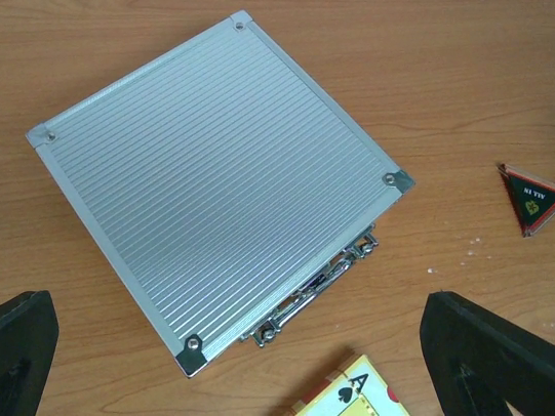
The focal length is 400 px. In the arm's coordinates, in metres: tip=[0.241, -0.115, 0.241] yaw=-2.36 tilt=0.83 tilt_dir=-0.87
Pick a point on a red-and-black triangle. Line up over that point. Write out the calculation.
Red-and-black triangle: at (538, 198)
Going straight down, the gripper lands at: (217, 329)
Offset right in the picture ~ 0.294 m
Offset up in the picture ~ 0.112 m
Picture right, in the arm's axes = (cos(yaw), sin(yaw)) = (cos(-2.36), sin(-2.36)) = (-0.710, -0.704)
Picture up, in the arm's axes = (-sin(yaw), cos(yaw)) = (0.704, -0.710)
Move = offset right * picture right + offset up * picture up = 0.294 * (-0.710, -0.704) + 0.112 * (0.704, -0.710) = (-0.130, -0.286) m
Target = tip + move = (0.241, -0.115) + (-0.130, -0.286) = (0.111, -0.401) m
Length of the move = sqrt((-0.130)**2 + (-0.286)**2) = 0.314 m
Lined up to begin with (within 0.02 m)? 0.314 >= 0.02, so no
